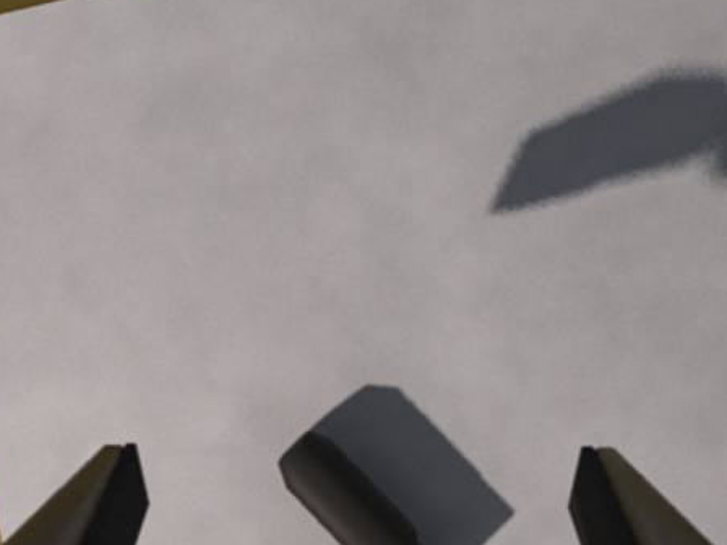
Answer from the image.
The spot at 555,317 from the plug at 362,521, distance? (Unit: centimeters) Answer in a sentence. Answer: They're about 7.8 cm apart.
Let me know the depth of the spot at 154,472. (Unit: centimeters) Answer in a sentence. Answer: Its depth is about 19.5 cm.
Work out how far the spot at 25,49 is from the spot at 331,459. (Unit: centimeters) Tell me briefly. Answer: About 14.8 cm apart.
